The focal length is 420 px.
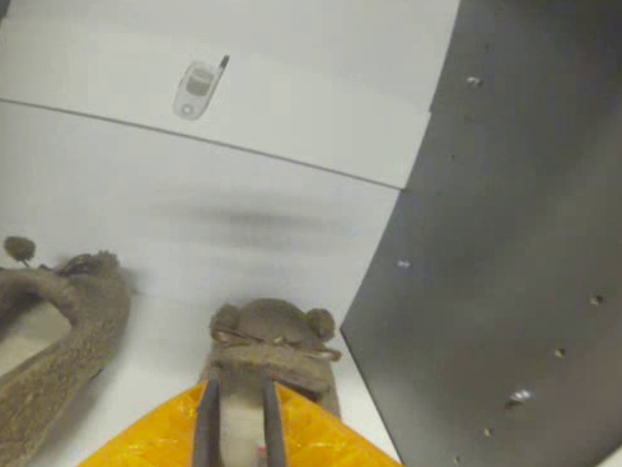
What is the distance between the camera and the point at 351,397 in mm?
285

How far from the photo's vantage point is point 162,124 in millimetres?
282

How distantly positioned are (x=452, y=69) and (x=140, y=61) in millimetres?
237

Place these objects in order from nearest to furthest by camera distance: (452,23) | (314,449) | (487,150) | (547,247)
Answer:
(314,449) → (547,247) → (487,150) → (452,23)

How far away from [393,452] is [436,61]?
334 mm

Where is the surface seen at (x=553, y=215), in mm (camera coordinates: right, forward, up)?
(118, 177, 9)

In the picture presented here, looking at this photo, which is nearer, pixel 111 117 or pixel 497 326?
pixel 497 326

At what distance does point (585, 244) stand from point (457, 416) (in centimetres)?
12.3

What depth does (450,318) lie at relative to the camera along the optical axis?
23.7 centimetres

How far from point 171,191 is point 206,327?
12.7cm

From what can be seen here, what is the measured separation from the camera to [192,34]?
26.2 centimetres

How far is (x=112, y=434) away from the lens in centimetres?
18.0

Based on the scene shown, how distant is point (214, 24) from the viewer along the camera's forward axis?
263mm

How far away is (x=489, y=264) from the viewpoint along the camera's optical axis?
217 millimetres

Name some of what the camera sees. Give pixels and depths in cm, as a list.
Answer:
- small fitting [197, 89]: 27.9 cm
- white floor [168, 340]: 28.3 cm
- open shoe cabinet [225, 130]: 29.5 cm

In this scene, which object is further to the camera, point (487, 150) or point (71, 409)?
point (487, 150)

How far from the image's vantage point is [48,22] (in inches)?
8.96

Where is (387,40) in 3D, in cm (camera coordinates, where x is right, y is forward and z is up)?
(6.5, 29.2, 17.3)
